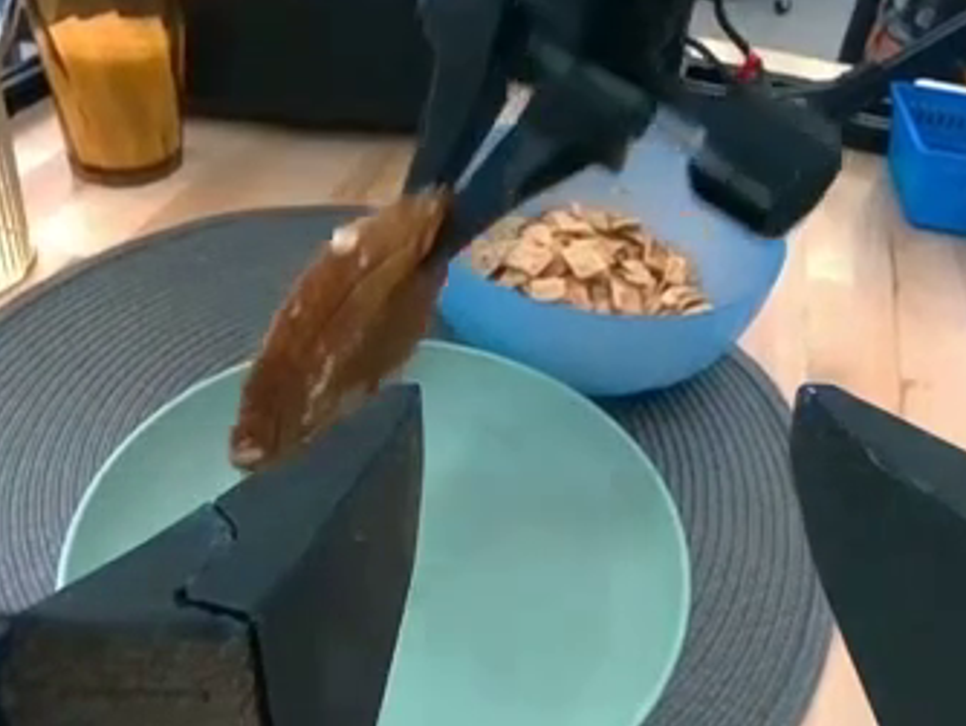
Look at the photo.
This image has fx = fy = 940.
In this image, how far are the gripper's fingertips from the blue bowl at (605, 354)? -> 27.4cm
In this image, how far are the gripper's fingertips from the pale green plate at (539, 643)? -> 22.0cm
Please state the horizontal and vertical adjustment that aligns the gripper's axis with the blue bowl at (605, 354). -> right by 2.2cm / down by 11.0cm
